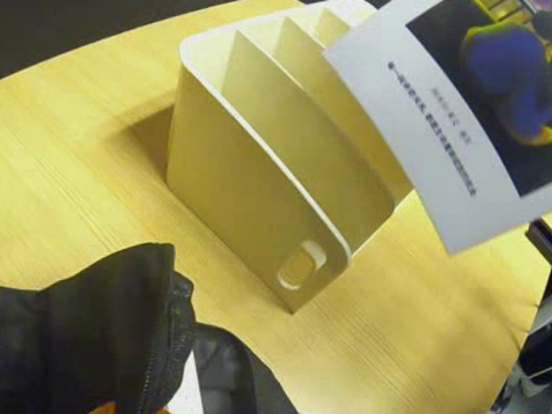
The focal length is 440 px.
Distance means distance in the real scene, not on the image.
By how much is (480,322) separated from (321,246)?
0.330m

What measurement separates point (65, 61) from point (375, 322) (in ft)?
1.833

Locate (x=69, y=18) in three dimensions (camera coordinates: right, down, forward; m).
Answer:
(-0.244, -0.292, 0.474)

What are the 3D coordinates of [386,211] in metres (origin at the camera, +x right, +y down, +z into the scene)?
(0.106, 0.003, 0.403)

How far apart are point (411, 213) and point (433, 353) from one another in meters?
0.210

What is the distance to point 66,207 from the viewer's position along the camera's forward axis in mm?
407

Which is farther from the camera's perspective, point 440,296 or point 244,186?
point 440,296

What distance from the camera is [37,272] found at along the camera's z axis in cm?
35.4

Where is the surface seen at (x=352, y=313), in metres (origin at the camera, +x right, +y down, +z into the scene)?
(0.088, 0.124, 0.452)

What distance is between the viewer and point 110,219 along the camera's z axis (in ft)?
1.368

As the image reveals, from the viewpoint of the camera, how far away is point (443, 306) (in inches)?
19.91

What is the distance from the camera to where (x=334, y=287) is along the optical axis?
463 millimetres

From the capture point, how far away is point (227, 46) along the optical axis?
1.303 ft

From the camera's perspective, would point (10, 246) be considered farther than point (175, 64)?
No

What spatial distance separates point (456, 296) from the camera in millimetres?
524

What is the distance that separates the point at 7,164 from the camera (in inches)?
16.23

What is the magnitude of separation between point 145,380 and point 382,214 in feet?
1.045

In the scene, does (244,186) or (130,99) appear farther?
(130,99)

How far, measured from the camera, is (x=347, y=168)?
0.408 meters

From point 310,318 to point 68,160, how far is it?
32.9cm

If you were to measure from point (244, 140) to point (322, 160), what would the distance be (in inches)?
4.37
